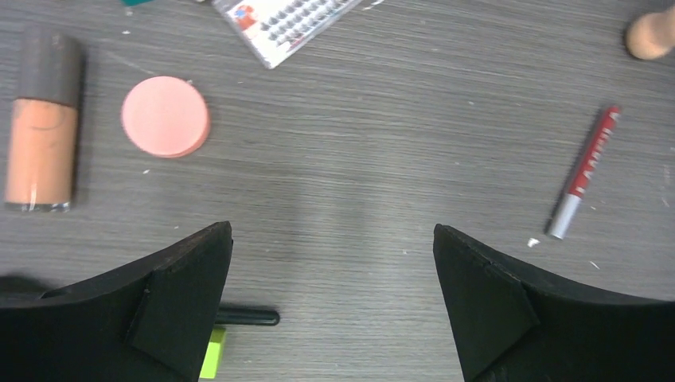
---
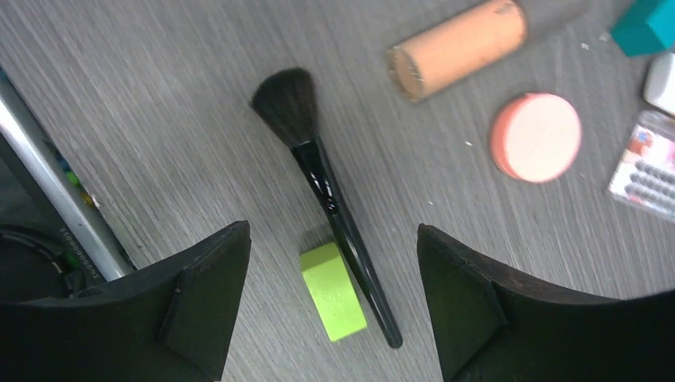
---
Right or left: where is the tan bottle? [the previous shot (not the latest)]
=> left
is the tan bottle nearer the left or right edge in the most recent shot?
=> right
